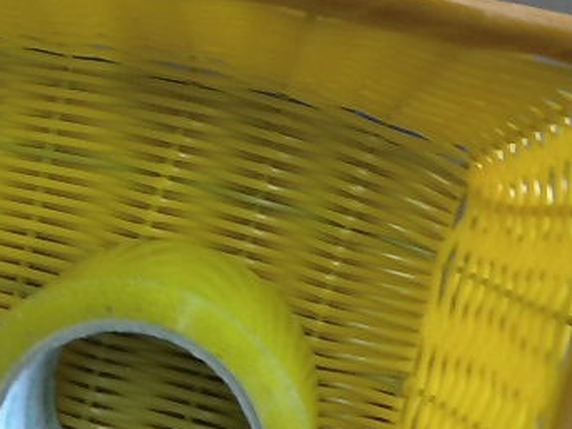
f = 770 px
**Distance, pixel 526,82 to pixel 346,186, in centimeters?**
8 centimeters.

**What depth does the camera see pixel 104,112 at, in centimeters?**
26 centimeters.

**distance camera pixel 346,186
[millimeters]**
255 millimeters.

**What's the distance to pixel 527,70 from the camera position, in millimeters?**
188 millimeters.

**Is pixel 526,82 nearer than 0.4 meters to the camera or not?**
Yes.

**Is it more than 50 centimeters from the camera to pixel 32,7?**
No.

